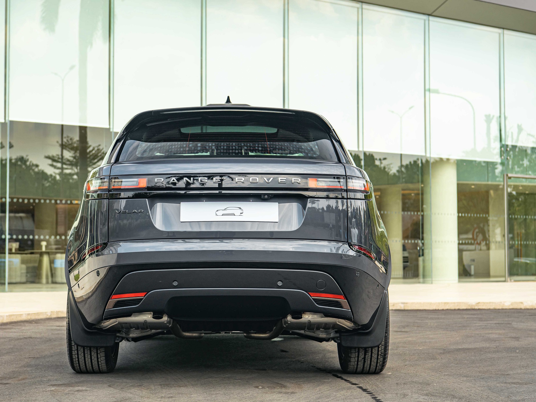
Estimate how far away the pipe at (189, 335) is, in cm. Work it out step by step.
Opposite edges: (171, 324), (202, 338)
Actual span ≈ 18.9 cm
Span in pixels = sqrt((202 - 171)^2 + (338 - 324)^2) = 34 px
Focal length ≈ 1100 px
Depth = focal length * actual span / span in pixels = 1100 * 18.9 / 34 = 611.5 cm
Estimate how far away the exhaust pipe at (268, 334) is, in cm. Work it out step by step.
Opposite edges: (244, 337), (283, 323)
Actual span ≈ 22.9 cm
Span in pixels = sqrt((283 - 244)^2 + (337 - 323)^2) = 41 px
Depth = focal length * actual span / span in pixels = 1100 * 22.9 / 41 = 614.4 cm
